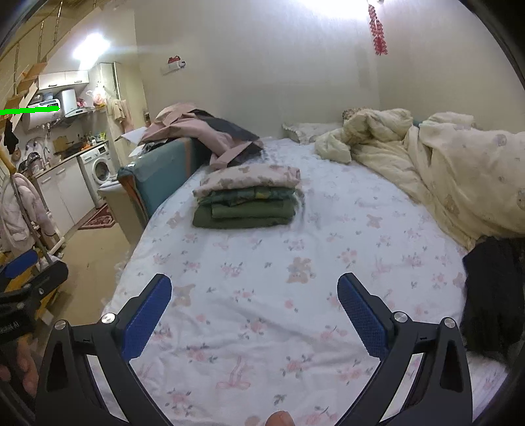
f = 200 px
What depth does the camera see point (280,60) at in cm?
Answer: around 125.8 cm
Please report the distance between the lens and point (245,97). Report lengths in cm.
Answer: around 143.8 cm
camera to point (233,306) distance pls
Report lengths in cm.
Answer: around 34.6 cm
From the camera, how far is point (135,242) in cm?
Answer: around 97.9 cm
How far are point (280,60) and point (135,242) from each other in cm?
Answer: around 167.9 cm
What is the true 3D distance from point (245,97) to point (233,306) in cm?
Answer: around 158.1 cm
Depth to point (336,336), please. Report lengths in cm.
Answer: around 26.4 cm
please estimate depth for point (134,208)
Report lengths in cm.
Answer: around 61.2 cm
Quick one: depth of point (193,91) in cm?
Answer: around 140.1 cm
